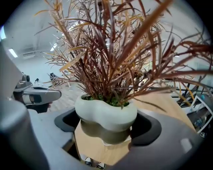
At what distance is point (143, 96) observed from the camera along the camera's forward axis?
22.17 inches
